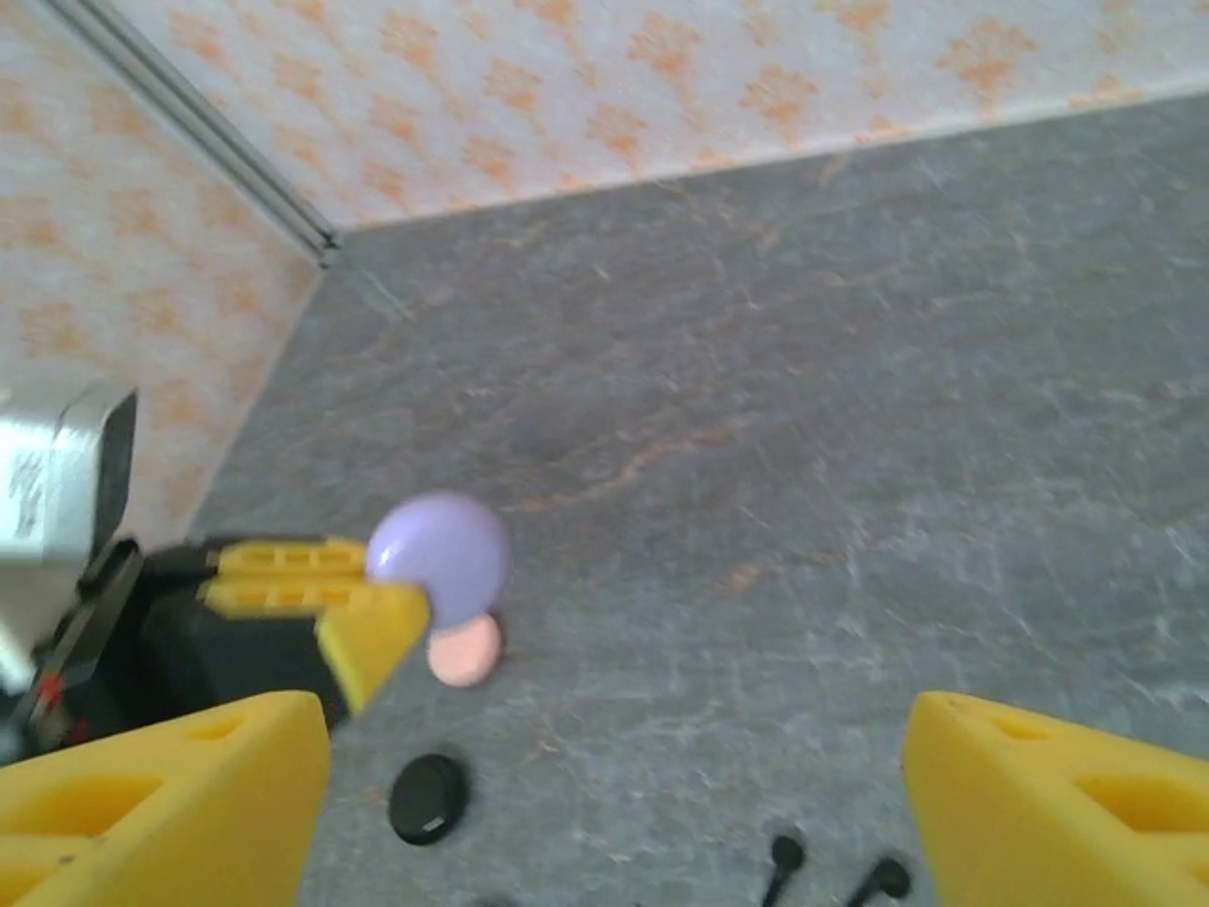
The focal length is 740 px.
Does sliding the lilac puck located at [442, 543] across to the pink puck located at [463, 652] bring it closer to the camera or take it farther from the camera?
[a] farther [b] closer
-> a
Quick one: the lilac puck located at [442, 543] narrower than 5 cm?
[a] No [b] Yes
-> b
